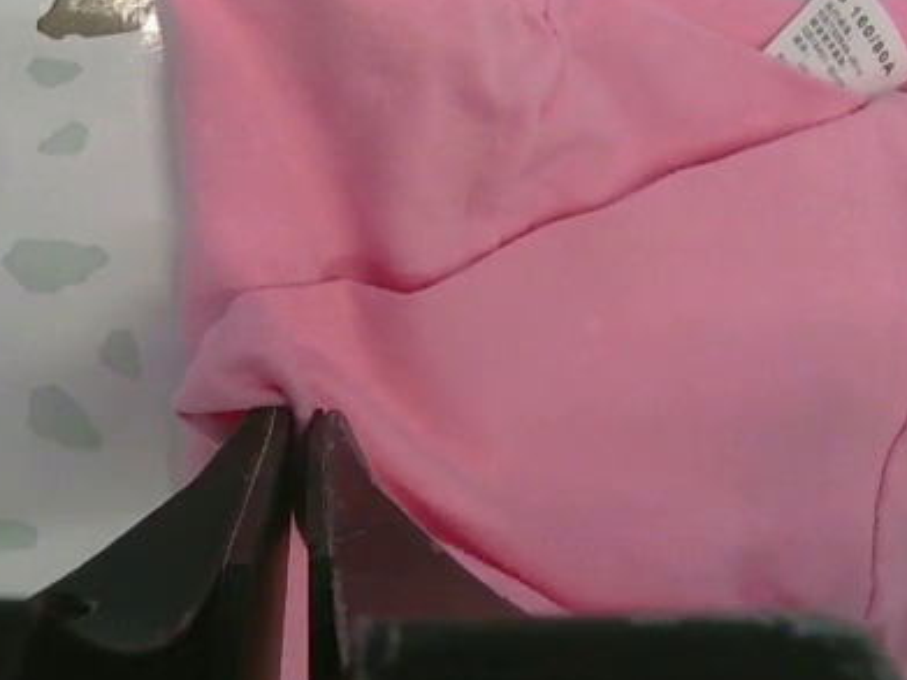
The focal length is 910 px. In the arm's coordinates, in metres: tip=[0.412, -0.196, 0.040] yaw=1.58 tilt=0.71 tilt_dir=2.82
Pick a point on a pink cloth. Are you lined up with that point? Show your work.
Pink cloth: at (687, 326)
Going straight down, the gripper lands at: (285, 404)
Offset right in the image ≈ 0.089 m
Offset up in the image ≈ 0.006 m
Image right, in the arm's axes = (cos(yaw), sin(yaw)) = (cos(1.58), sin(1.58)) = (-0.009, 1.000)
Image up, in the arm's axes = (-sin(yaw), cos(yaw)) = (-1.000, -0.009)
Move = offset right × image right + offset up × image up = 0.089 × (-0.009, 1.000) + 0.006 × (-1.000, -0.009) = (-0.007, 0.089) m
Goal = tip + move = (0.412, -0.196) + (-0.007, 0.089) = (0.405, -0.107) m
Distance to move = √((-0.007)² + 0.089²) = 0.089 m
Lined up (within 0.02 m)? 0.089 ≥ 0.02, so no
